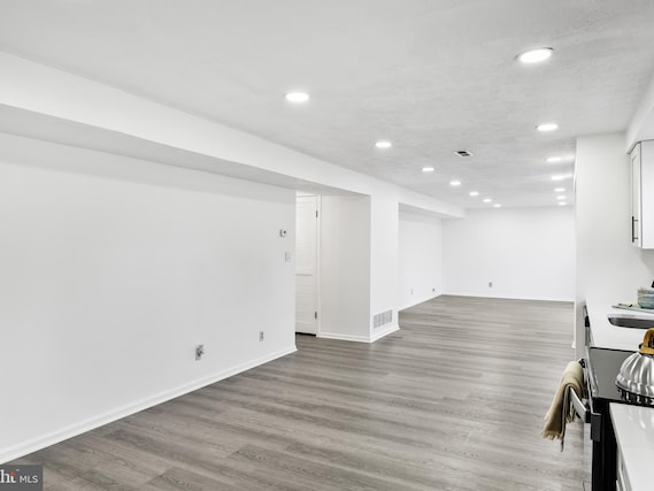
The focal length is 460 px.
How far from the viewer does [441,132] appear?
158 inches

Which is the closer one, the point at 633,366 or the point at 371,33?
the point at 633,366

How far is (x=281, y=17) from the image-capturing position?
2.01 m

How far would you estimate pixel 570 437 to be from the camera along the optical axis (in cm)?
334

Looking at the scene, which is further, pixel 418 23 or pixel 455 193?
pixel 455 193

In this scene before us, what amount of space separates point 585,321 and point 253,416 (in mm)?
2856

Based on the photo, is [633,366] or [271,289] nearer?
[633,366]

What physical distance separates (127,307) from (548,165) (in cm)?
490

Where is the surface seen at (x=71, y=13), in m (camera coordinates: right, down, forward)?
(-1.10, -1.00, 1.98)

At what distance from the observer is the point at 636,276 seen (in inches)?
155

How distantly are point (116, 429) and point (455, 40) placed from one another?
344 cm

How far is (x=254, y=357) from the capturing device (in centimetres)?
524

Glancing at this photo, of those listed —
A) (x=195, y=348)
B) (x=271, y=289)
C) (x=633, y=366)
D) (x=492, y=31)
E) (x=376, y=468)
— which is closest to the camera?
(x=633, y=366)

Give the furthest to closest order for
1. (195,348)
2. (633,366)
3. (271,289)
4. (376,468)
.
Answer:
(271,289), (195,348), (376,468), (633,366)

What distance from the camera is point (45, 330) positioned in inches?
124

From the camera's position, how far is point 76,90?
2.70 metres

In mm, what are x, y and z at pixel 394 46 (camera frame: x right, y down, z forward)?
(340, -995, 2288)

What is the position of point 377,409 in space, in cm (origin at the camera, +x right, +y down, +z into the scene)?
(42, 138, 383)

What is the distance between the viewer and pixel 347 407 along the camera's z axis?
3.88 meters

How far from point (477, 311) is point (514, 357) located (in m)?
4.01

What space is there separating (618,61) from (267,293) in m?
4.06

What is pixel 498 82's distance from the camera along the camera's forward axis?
2.78m

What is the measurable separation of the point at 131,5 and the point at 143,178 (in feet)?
7.01
